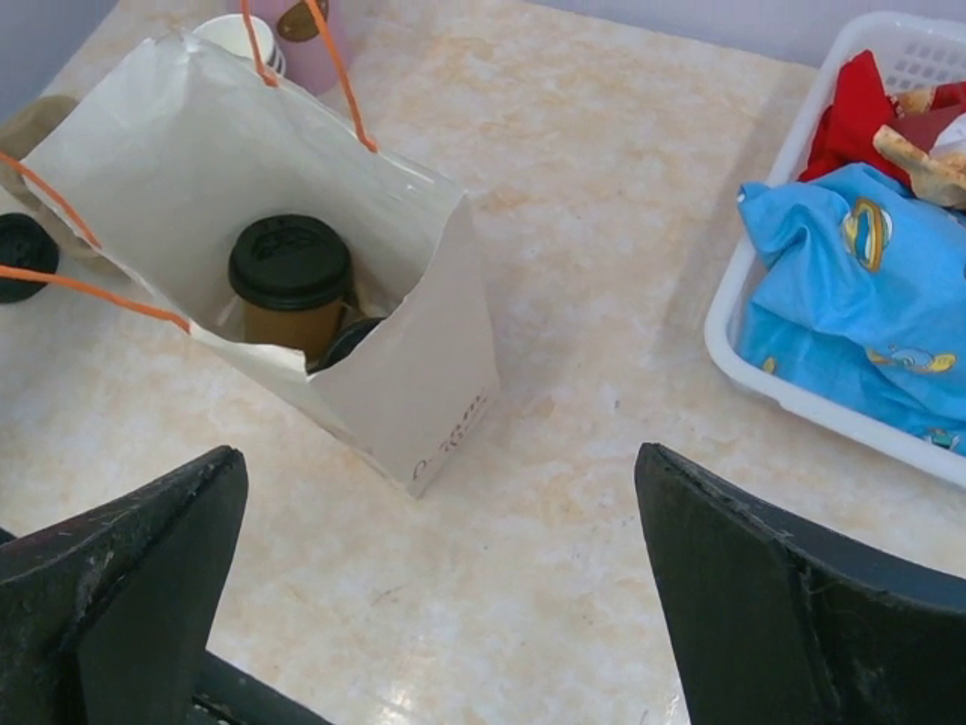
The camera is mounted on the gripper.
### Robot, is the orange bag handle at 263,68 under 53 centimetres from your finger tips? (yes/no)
yes

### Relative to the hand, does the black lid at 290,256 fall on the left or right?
left

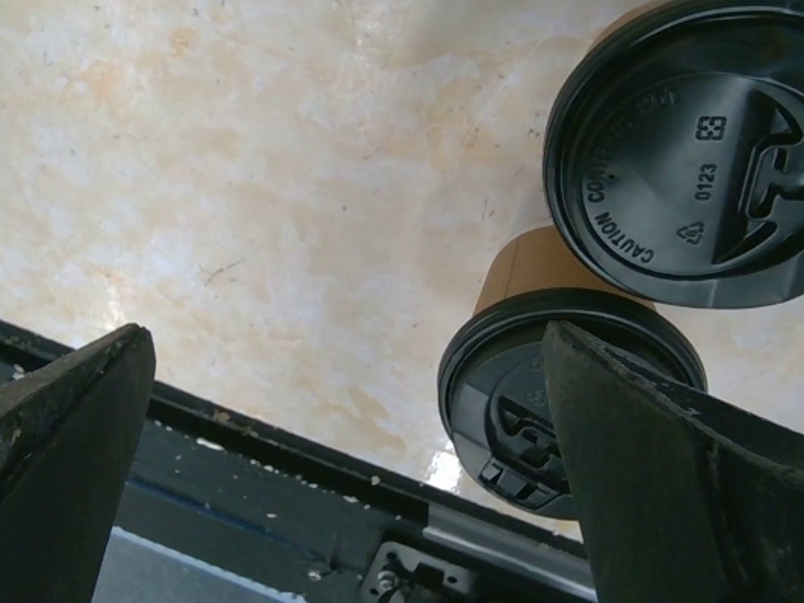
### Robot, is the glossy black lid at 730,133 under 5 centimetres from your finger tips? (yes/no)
no

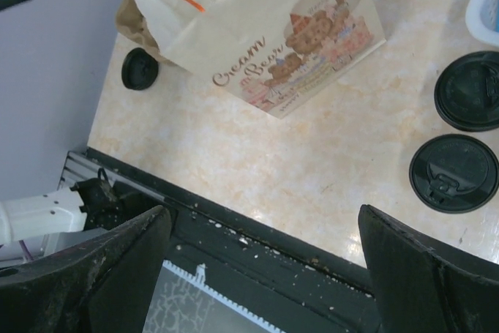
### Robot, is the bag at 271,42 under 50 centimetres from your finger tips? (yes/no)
yes

